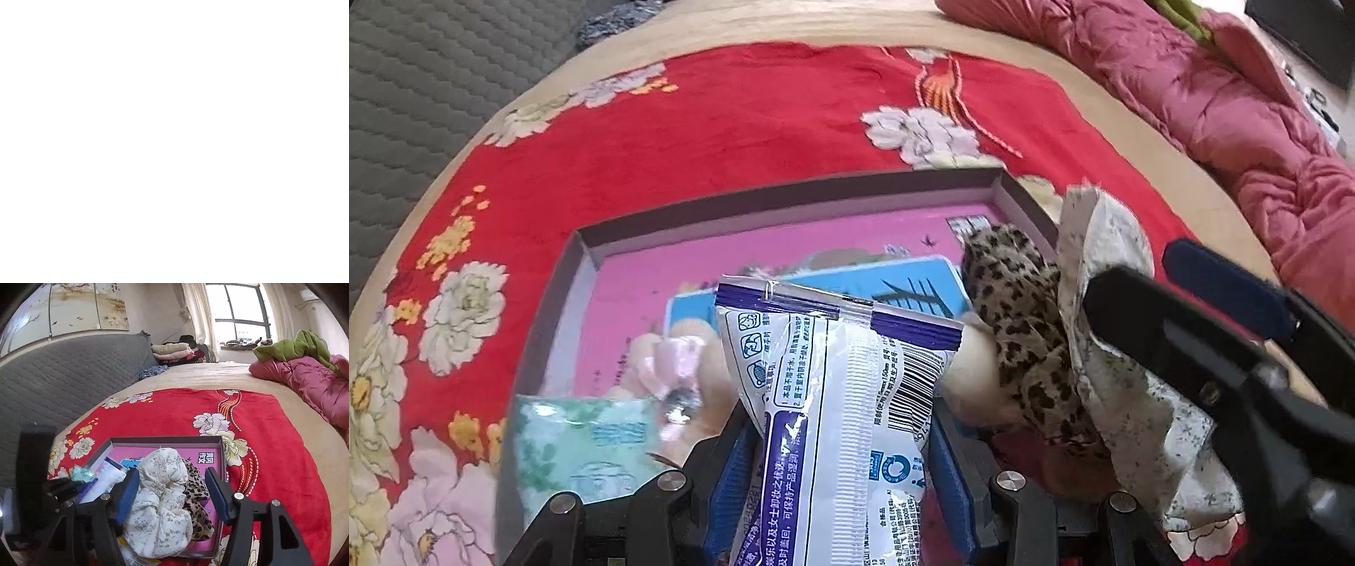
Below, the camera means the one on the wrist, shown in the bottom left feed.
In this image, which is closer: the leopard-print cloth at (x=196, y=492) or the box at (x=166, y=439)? the leopard-print cloth
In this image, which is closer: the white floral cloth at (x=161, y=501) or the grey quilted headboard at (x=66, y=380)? the white floral cloth
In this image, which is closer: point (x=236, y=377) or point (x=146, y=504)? point (x=146, y=504)
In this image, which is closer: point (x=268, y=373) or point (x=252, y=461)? point (x=252, y=461)
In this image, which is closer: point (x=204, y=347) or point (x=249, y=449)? point (x=249, y=449)
